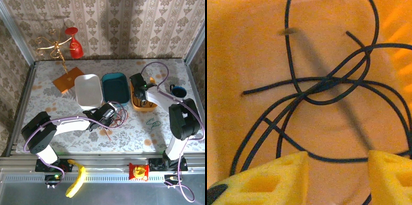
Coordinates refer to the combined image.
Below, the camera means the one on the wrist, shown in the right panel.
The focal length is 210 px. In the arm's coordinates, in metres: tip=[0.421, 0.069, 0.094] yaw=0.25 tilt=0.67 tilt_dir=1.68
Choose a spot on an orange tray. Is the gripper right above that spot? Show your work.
Orange tray: pixel (214, 36)
Where the gripper would land: (328, 147)
Gap right in the image ≈ -0.086 m
Gap up in the image ≈ 0.085 m
Image right, in the arm's axes = (cos(yaw), sin(yaw)) = (cos(0.25), sin(0.25)) = (0.969, 0.247)
Image up, in the arm's axes = (-sin(yaw), cos(yaw)) = (-0.247, 0.969)
Move = gap right × image right + gap up × image up = -0.086 × (0.969, 0.247) + 0.085 × (-0.247, 0.969) = (-0.104, 0.061) m
Goal = tip + move = (0.421, 0.069) + (-0.104, 0.061) = (0.317, 0.130) m
Distance to move = √((-0.104)² + 0.061²) = 0.121 m
Lined up (within 0.02 m)? 0.121 ≥ 0.02, so no
